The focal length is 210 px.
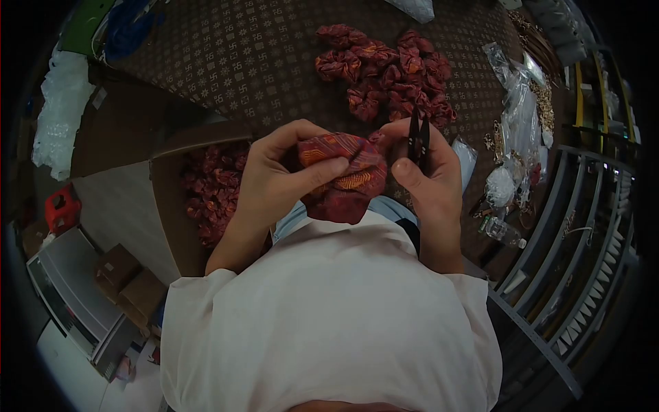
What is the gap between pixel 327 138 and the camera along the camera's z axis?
16.1 centimetres

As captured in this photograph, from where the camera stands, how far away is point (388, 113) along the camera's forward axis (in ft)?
1.533

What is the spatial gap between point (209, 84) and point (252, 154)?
410 mm

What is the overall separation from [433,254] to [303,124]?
22.5 cm

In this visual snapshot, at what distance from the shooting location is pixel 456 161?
0.534ft

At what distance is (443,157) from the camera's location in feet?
0.543

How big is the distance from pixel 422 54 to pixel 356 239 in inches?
21.71

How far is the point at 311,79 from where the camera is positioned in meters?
0.429

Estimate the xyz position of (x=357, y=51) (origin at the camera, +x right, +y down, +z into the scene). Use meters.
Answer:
(0.065, -0.360, 0.387)

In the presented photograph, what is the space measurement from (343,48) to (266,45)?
187 millimetres

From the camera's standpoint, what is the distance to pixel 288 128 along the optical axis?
16.4 centimetres

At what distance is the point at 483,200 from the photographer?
0.578 m

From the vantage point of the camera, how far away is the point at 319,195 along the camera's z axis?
0.702 ft

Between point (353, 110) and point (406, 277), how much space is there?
0.383 metres

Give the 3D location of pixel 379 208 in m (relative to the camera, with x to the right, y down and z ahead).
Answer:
(0.095, 0.004, 0.391)

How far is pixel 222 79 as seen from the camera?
0.398 metres

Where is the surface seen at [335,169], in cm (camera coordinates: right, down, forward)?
(0.6, -3.2, 17.5)

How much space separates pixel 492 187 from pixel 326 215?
0.643 meters
